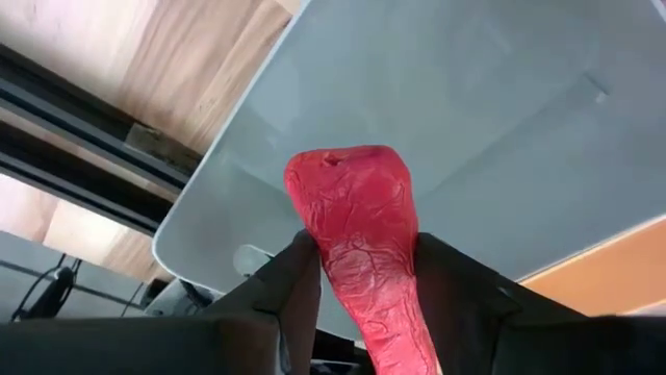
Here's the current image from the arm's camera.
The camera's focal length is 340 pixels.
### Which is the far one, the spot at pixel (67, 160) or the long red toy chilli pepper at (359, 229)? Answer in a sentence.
It would be the spot at pixel (67, 160).

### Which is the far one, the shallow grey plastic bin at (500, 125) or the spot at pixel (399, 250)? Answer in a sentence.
It would be the shallow grey plastic bin at (500, 125).

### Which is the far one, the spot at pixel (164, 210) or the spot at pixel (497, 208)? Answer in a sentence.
It would be the spot at pixel (164, 210).

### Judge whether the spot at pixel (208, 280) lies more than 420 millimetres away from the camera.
No

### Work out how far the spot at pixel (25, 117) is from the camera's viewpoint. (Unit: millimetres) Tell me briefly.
177 millimetres.

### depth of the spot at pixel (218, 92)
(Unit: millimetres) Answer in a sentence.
That's 183 millimetres.

